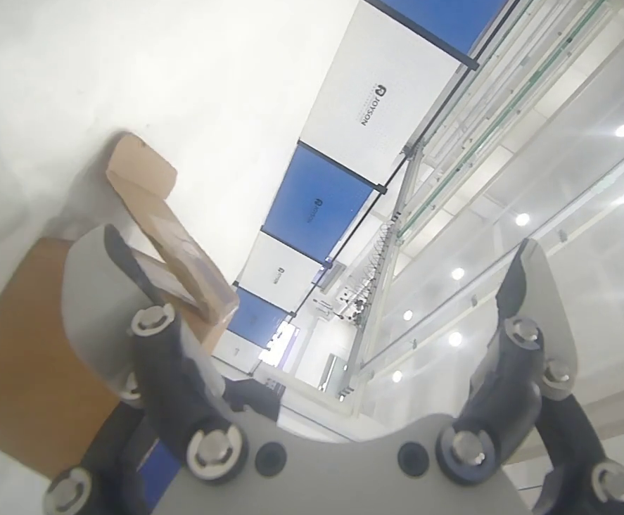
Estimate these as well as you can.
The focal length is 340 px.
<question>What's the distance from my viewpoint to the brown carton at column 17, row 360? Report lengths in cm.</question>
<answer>14.1</answer>
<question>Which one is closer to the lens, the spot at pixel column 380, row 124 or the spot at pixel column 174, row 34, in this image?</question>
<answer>spot at pixel column 174, row 34</answer>
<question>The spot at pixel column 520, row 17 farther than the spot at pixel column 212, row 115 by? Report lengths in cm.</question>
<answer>418.5</answer>
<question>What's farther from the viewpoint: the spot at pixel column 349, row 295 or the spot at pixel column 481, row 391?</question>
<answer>spot at pixel column 349, row 295</answer>
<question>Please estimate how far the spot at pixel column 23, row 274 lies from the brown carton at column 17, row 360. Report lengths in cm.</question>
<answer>3.4</answer>
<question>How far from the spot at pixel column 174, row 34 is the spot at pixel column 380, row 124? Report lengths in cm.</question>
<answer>323.7</answer>
